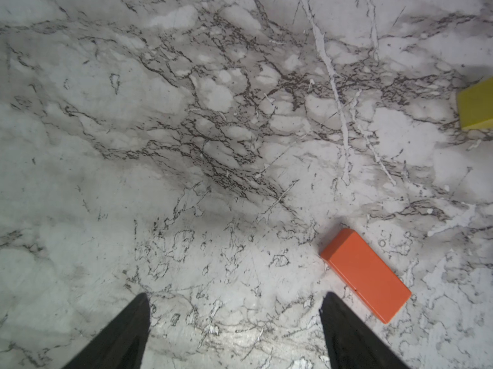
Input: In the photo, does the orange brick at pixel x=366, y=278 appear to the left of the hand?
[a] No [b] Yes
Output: a
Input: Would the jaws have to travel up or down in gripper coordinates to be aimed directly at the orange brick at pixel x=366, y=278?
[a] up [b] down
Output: b
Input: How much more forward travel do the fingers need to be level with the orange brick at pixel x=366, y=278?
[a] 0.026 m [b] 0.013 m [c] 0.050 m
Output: c
